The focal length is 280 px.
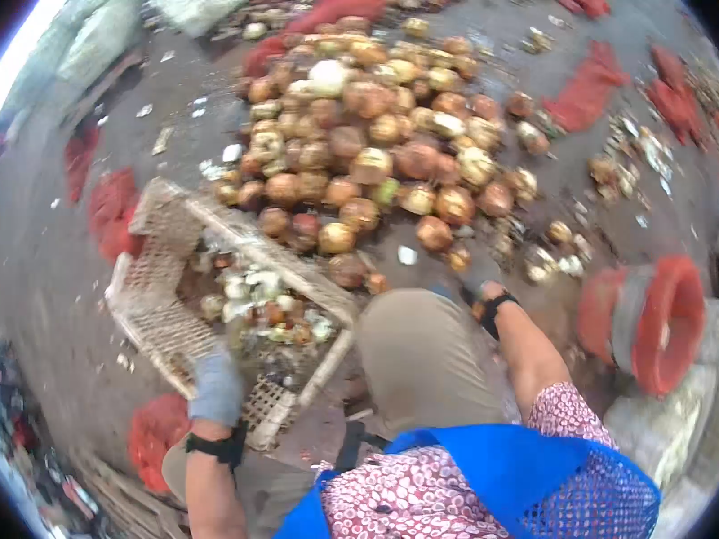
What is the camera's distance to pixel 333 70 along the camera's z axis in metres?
0.483

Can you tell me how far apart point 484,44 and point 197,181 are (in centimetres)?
105.0

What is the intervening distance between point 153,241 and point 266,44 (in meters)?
0.744

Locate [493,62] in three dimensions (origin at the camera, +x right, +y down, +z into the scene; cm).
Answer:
(43.2, -67.1, 62.5)

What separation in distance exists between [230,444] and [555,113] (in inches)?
44.81

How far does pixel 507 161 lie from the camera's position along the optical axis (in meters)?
0.618

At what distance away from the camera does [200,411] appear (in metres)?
0.272

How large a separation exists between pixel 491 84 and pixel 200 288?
106.9 cm

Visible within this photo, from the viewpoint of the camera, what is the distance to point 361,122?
555 mm

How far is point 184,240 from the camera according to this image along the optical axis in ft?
2.098

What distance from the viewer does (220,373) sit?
0.300 meters

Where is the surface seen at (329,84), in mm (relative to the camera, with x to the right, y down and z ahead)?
(-67, -402, 499)

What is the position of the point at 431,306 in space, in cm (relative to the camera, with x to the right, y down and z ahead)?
(7.0, 3.6, 25.9)

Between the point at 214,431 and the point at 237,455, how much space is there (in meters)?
0.092

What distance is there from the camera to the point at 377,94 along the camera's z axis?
0.496 meters

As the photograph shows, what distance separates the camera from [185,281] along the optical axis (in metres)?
0.704

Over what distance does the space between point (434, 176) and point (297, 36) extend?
2.157ft

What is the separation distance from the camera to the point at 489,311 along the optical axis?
1.563 ft
